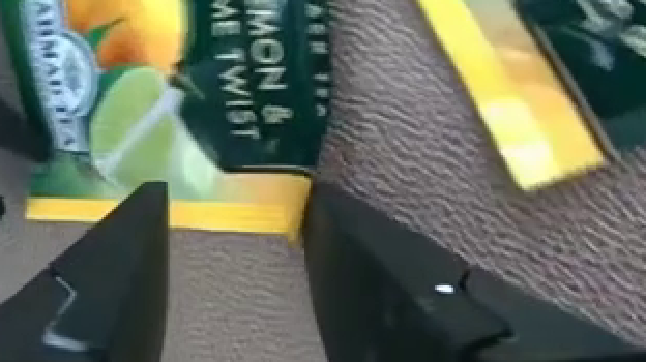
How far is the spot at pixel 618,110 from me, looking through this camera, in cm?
Its depth is about 9.6 cm.
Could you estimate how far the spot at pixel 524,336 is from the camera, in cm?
The camera is 6.9 cm from the spot at pixel 524,336.
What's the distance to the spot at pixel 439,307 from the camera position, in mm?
Its depth is about 73 mm.
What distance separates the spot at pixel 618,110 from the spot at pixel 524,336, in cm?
My estimate is 4.1 cm.
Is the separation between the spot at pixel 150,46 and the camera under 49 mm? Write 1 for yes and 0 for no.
0
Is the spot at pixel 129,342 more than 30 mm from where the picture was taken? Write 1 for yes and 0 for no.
1
